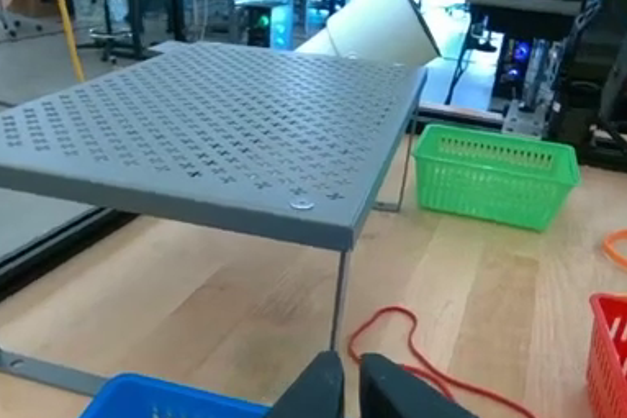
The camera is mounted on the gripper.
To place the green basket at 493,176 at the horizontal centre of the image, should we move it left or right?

Left.

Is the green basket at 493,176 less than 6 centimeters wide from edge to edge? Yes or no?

No.

